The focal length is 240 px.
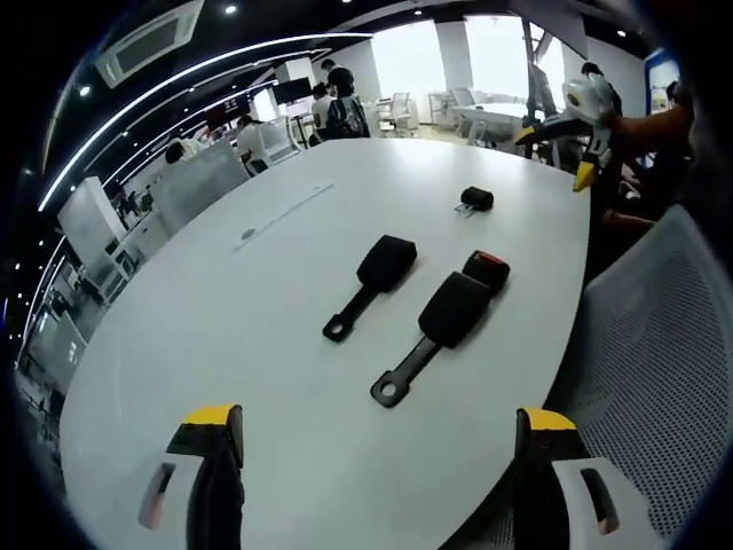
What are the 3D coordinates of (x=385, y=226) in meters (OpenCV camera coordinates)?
(0.013, -0.103, 0.375)

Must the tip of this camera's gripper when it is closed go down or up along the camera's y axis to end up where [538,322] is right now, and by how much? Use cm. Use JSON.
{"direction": "up", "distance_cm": 2.4}

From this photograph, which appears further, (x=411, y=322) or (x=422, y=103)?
(x=422, y=103)

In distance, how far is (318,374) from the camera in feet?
0.766

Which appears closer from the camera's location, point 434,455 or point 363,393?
point 434,455

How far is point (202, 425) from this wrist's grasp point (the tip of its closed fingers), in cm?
8.8

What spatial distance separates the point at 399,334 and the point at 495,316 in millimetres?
106

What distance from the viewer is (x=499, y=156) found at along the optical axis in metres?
0.530

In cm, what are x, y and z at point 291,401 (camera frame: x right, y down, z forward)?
(-8.7, 11.2, 21.8)

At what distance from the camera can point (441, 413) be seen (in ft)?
0.618

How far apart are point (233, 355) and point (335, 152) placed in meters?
0.733

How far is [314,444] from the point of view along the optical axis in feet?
0.610

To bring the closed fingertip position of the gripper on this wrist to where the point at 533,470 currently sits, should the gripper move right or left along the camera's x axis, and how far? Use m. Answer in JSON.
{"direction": "right", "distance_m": 0.046}

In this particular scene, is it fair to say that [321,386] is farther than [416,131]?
No

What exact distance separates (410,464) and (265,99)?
4.498m

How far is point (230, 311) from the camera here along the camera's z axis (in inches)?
12.50

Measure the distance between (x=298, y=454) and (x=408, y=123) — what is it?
4391mm

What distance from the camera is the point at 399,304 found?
273 millimetres

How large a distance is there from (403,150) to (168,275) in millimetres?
736

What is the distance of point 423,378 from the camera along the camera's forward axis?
213mm

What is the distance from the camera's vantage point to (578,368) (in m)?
0.177

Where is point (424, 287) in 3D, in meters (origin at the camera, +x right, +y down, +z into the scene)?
(0.055, -0.005, 0.282)

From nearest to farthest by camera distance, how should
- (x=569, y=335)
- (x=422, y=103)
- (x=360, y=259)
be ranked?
(x=569, y=335), (x=360, y=259), (x=422, y=103)

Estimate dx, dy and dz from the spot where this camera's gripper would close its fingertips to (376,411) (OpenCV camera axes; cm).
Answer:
(-0.4, 5.0, 8.5)

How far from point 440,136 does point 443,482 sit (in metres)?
3.728

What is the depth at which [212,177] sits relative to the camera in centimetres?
78.2

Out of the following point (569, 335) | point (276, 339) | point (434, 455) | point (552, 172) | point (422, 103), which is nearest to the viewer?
point (434, 455)
